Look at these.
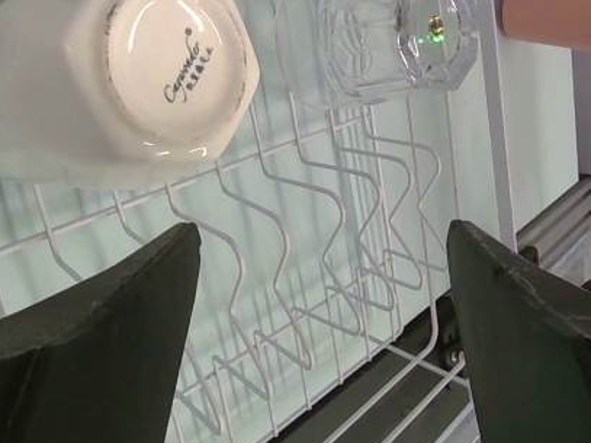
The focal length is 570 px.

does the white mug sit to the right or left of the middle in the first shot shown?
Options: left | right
left
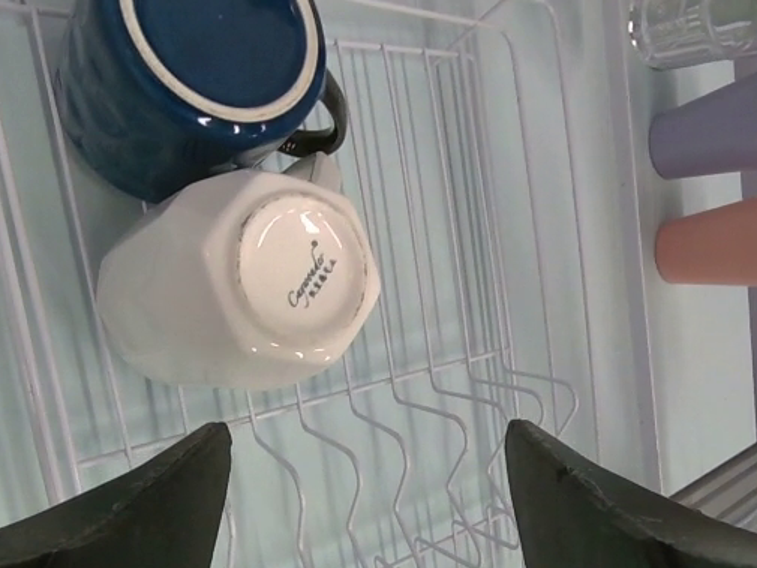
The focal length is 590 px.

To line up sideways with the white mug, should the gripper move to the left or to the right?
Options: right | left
left
